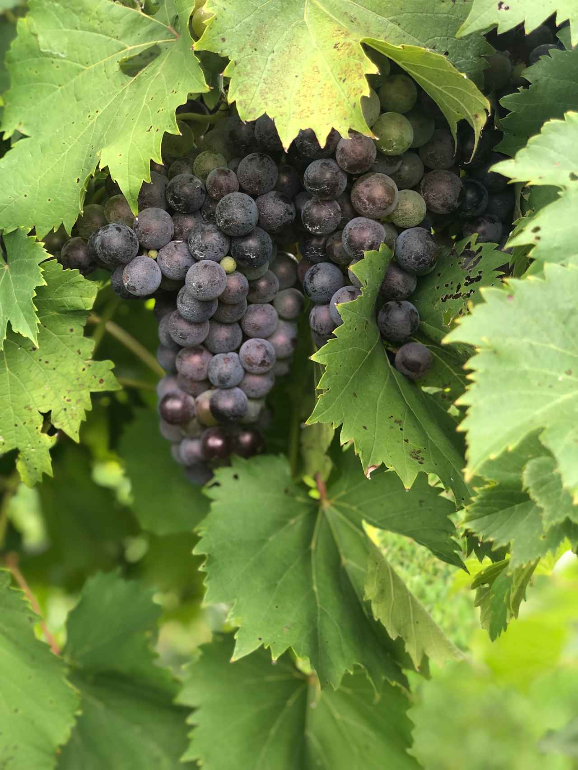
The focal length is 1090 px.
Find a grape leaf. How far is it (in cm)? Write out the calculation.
Pixel: (309, 560)
Edge pixels: (206, 562), (458, 557)
Apparent span = sqrt((458 - 206)**2 + (562 - 557)**2) = 252 px
Physical span ~ 9.8 cm
Distance = focal length * physical span / apparent span = 1090 * 9.8 / 252 = 42.4 cm
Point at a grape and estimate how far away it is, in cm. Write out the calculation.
Pixel: (416, 251)
Edge pixels: (412, 227), (420, 275)
Apparent span = sqrt((420 - 412)**2 + (275 - 227)**2) = 49 px
Physical span ~ 1.6 cm
Distance = focal length * physical span / apparent span = 1090 * 1.6 / 49 = 35.6 cm
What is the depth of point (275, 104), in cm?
34.9
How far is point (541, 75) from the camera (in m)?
0.360
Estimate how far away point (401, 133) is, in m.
0.362
